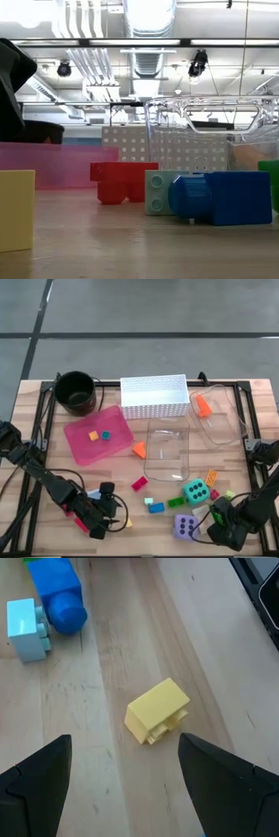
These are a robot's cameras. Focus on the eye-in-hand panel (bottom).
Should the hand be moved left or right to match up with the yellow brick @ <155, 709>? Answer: right
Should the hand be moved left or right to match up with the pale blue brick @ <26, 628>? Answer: left
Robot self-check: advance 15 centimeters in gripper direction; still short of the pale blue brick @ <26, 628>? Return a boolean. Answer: false
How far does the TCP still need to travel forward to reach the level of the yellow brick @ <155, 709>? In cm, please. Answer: 3.5
